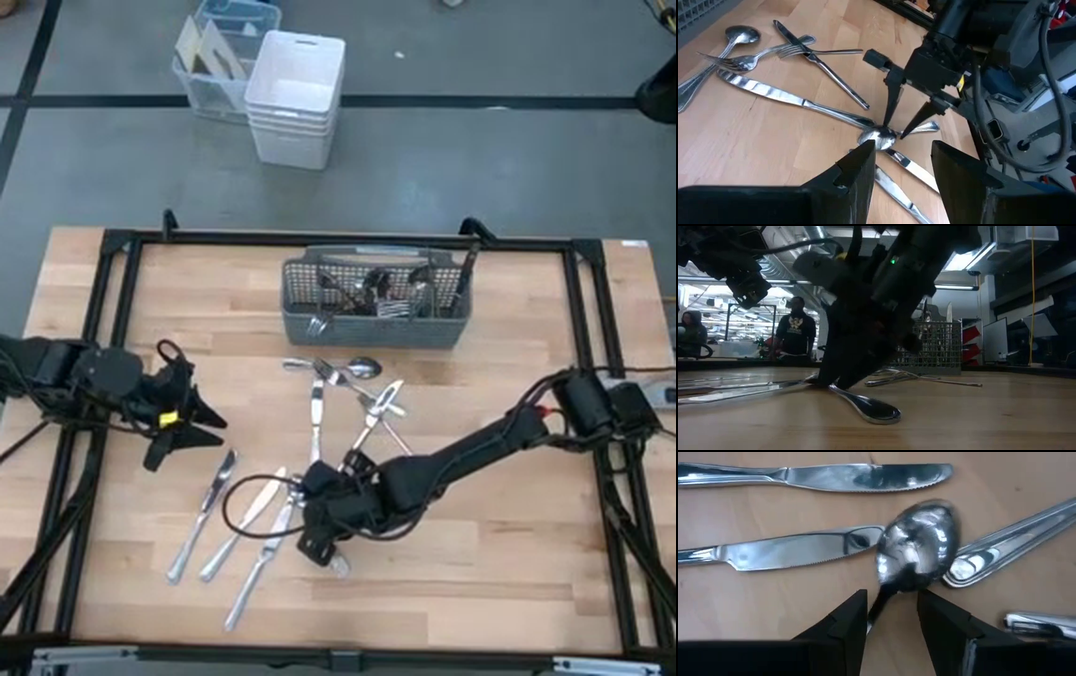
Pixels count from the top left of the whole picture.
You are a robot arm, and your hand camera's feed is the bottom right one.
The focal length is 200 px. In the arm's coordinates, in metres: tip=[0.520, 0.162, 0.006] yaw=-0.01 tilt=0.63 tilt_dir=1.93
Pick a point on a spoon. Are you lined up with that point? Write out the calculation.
Spoon: pixel (917, 551)
Where the gripper would land if lowered straight down: (895, 597)
Offset right in the picture ≈ 0.013 m
Offset up in the picture ≈ 0.021 m
Picture right, in the arm's axes = (cos(yaw), sin(yaw)) = (cos(-0.01), sin(-0.01)) = (1.000, -0.010)
Picture up, in the arm's axes = (-sin(yaw), cos(yaw)) = (0.010, 1.000)
Move = offset right × picture right + offset up × picture up = 0.013 × (1.000, -0.010) + 0.021 × (0.010, 1.000) = (0.013, 0.021) m
Goal = tip + move = (0.520, 0.162) + (0.013, 0.021) = (0.533, 0.183) m
Distance to move = √(0.013² + 0.021²) = 0.025 m
Lined up (within 0.02 m)? 0.025 ≥ 0.02, so no
